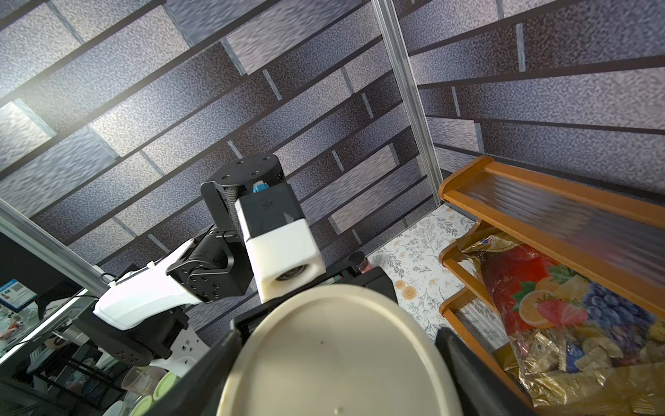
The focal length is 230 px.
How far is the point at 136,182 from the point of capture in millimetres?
586

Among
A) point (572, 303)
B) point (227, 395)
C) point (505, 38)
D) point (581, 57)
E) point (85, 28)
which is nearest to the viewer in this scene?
point (227, 395)

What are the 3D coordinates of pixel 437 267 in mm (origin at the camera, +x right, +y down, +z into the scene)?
(284, 151, 651)

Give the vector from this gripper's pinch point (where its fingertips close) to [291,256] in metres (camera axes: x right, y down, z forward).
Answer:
(-0.022, -0.030, 0.015)

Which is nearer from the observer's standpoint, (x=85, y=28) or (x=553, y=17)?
(x=553, y=17)

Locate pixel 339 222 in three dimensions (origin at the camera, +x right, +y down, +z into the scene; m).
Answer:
(0.013, 0.040, 0.797)

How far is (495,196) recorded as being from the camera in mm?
350

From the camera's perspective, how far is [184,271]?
245 millimetres

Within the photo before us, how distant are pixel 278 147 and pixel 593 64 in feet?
1.99

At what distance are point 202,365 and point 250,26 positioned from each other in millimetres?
646

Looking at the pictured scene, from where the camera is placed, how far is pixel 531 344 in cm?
28.7

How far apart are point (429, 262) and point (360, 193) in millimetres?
291

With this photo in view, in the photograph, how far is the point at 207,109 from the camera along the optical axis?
56.6 cm

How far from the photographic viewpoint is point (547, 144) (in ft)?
1.42

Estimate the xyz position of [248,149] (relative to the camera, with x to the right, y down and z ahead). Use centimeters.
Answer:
(-23.4, -15.2, 62.6)

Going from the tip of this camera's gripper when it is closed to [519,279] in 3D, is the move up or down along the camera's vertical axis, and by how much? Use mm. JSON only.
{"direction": "down", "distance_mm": 43}

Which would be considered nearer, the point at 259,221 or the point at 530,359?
the point at 259,221

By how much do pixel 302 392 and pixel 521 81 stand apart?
21.65 inches

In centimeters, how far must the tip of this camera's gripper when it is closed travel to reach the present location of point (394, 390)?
2.8

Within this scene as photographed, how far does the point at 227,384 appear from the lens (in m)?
0.09

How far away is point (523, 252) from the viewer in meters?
0.35

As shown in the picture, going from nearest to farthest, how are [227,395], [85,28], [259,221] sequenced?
[227,395], [259,221], [85,28]

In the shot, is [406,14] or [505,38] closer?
[505,38]

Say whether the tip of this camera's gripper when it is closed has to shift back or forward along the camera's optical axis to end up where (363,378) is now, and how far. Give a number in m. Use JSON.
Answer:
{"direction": "back", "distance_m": 0.018}

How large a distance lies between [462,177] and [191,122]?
0.61m

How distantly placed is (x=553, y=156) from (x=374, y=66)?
0.46 m

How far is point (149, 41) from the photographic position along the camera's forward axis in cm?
49.2
